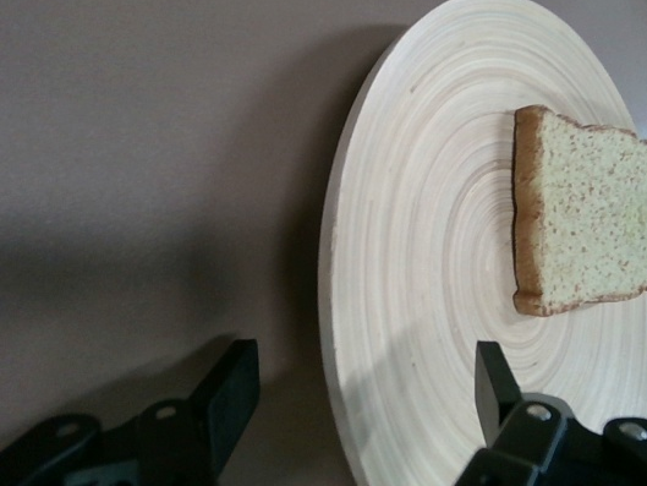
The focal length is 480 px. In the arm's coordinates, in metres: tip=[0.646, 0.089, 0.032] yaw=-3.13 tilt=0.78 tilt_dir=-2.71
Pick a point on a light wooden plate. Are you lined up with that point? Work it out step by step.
Light wooden plate: at (417, 283)
Where the gripper would land, going straight down: (365, 376)
Error right in the image ≈ 0.041 m
Error up in the image ≈ 0.033 m
Image right, in the arm's axes = (cos(yaw), sin(yaw)) = (cos(-3.13), sin(-3.13)) = (-1.000, -0.012)
Image up, in the arm's axes = (-sin(yaw), cos(yaw)) = (0.012, -1.000)
Move = error right × image right + error up × image up = 0.041 × (-1.000, -0.012) + 0.033 × (0.012, -1.000) = (-0.041, -0.033) m
Target = tip + move = (0.646, 0.089) + (-0.041, -0.033) = (0.605, 0.056) m
Length of the move = √((-0.041)² + (-0.033)²) = 0.053 m
Lined up (within 0.02 m)? 0.053 ≥ 0.02, so no
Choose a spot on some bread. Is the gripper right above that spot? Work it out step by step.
Bread: at (596, 207)
Where the gripper would land, going straight down: (365, 376)
Error right in the image ≈ 0.175 m
Error up in the image ≈ 0.079 m
Image right, in the arm's axes = (cos(yaw), sin(yaw)) = (cos(-3.13), sin(-3.13)) = (-1.000, -0.012)
Image up, in the arm's axes = (-sin(yaw), cos(yaw)) = (0.012, -1.000)
Move = error right × image right + error up × image up = 0.175 × (-1.000, -0.012) + 0.079 × (0.012, -1.000) = (-0.174, -0.081) m
Target = tip + move = (0.646, 0.089) + (-0.174, -0.081) = (0.472, 0.008) m
Length of the move = √((-0.174)² + (-0.081)²) = 0.192 m
Lined up (within 0.02 m)? 0.192 ≥ 0.02, so no
